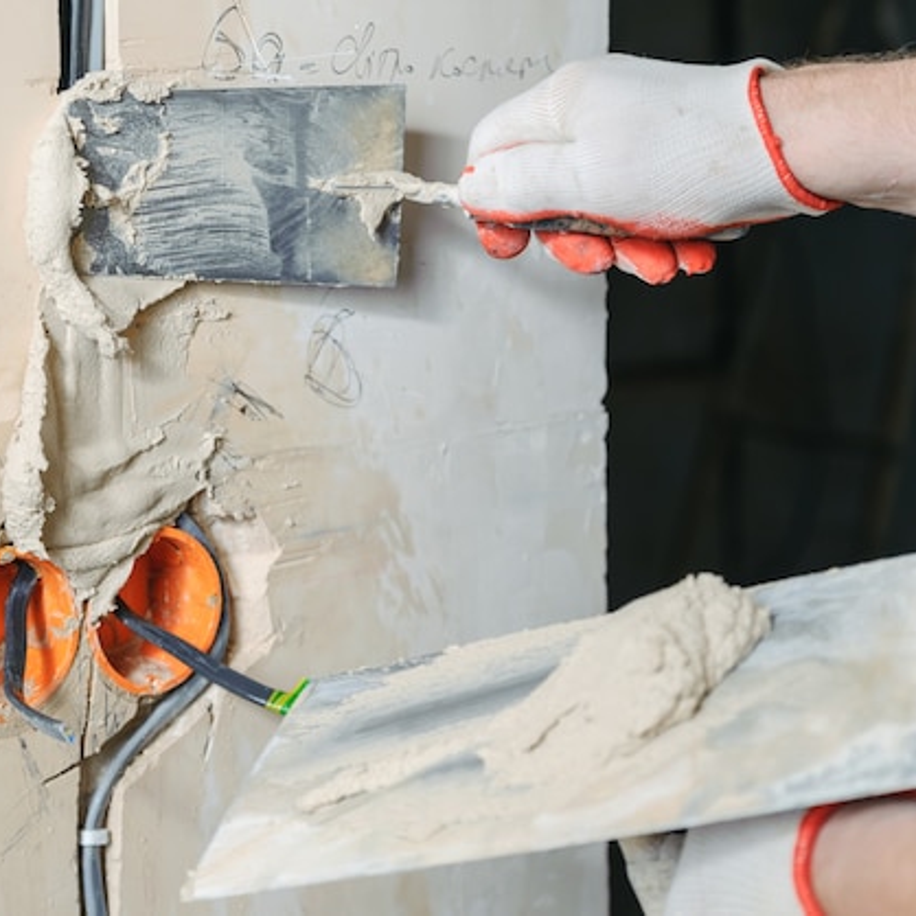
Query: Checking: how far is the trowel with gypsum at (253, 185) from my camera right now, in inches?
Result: Roughly 32.5 in from the viewpoint.
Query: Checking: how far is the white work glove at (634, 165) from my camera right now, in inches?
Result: Roughly 31.3 in from the viewpoint.
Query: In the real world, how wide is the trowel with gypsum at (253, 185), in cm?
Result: Just about 7.9 cm.
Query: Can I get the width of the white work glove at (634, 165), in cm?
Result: It measures about 8.7 cm.
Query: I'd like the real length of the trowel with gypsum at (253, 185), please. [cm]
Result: My estimate is 21.6 cm.
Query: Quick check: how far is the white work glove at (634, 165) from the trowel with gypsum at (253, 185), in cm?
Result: About 15.3 cm apart.
